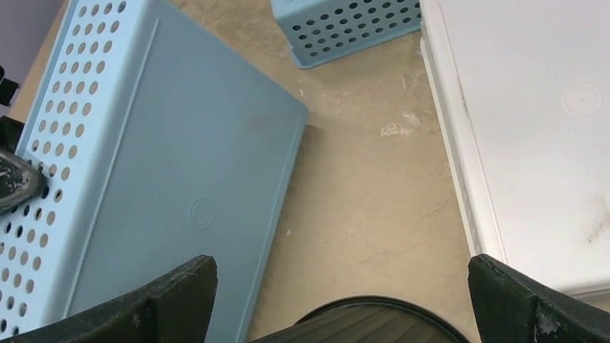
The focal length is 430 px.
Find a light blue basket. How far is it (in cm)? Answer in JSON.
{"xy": [161, 141], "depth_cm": 29.6}
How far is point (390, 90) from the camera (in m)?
0.447
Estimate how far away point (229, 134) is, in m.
0.350
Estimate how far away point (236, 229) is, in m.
0.380
